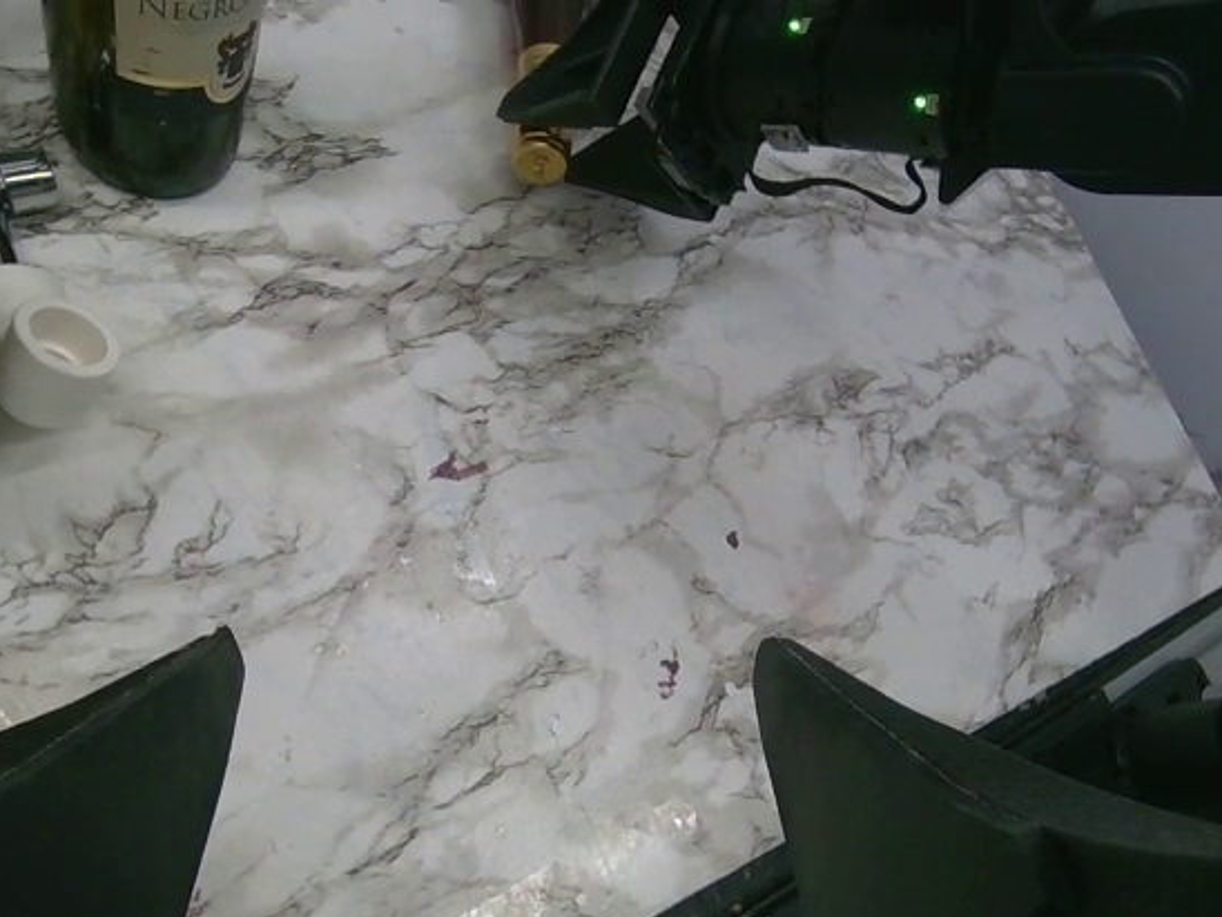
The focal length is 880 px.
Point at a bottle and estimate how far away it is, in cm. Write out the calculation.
Location: (150, 72)
Edge pixels: (56, 99), (246, 99)
Span in the image = 246 - 56 = 190 px
Real span ~ 7.2 cm
Depth = focal length * real span / span in the image = 880 * 7.2 / 190 = 33.3 cm
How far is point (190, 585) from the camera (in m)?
0.330
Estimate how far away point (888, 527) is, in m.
0.492
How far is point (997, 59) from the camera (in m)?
0.304
